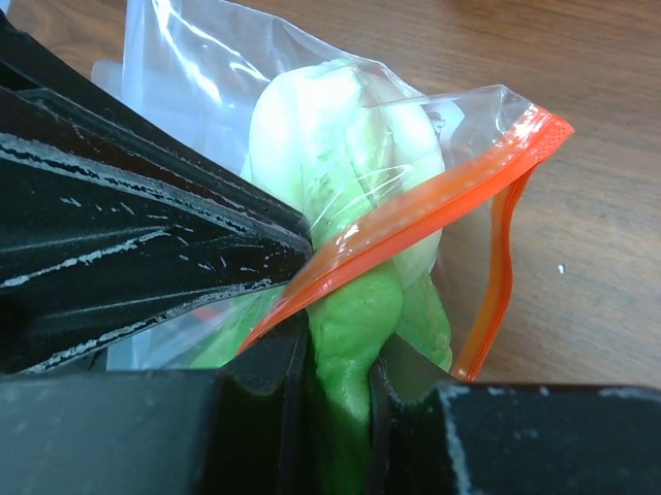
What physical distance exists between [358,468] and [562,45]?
0.902ft

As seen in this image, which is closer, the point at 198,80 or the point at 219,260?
the point at 219,260

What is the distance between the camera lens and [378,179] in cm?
11.1

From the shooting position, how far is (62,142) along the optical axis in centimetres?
7.1

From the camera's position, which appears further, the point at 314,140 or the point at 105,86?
the point at 105,86

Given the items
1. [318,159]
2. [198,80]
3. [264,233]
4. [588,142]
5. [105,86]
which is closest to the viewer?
[264,233]

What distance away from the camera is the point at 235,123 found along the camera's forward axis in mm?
332

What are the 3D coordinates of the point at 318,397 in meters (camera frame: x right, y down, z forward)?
(-0.005, 0.032, 0.091)

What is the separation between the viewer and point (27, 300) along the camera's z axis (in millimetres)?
91

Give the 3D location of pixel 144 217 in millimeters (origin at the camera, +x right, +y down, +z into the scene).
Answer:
(-41, -8, 85)

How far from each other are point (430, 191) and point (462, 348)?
17.6 centimetres

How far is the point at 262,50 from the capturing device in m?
0.33

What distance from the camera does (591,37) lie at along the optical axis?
0.797 ft

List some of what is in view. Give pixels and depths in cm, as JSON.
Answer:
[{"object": "pale-green napa cabbage", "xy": [341, 155], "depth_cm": 11.7}, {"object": "red-orange zipper", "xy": [434, 217], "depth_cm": 10.3}]

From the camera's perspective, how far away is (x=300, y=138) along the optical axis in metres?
0.13

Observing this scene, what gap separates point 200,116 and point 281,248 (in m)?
0.29

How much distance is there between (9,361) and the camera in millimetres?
91

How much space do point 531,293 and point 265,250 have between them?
20.5cm
